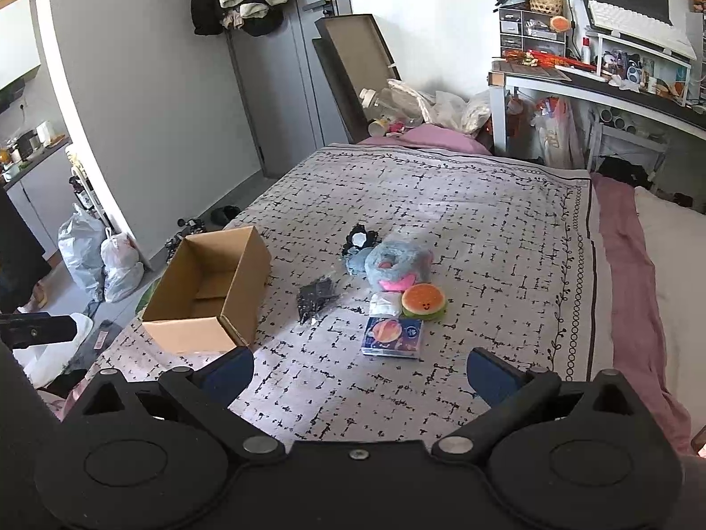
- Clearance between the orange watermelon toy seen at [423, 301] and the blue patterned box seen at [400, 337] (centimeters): 1.4
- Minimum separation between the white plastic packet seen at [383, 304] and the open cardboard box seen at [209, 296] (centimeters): 17.3
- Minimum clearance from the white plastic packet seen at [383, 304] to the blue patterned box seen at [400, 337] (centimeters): 1.2
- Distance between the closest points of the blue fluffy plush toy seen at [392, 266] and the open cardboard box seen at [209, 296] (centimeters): 17.2
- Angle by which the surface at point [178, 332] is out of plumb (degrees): 3
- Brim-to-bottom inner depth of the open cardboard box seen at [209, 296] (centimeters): 8.8
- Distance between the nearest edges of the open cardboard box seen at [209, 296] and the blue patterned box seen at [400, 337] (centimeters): 16.4
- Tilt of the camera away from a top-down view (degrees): 49
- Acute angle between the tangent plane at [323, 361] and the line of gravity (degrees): 90
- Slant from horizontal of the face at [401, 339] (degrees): 3
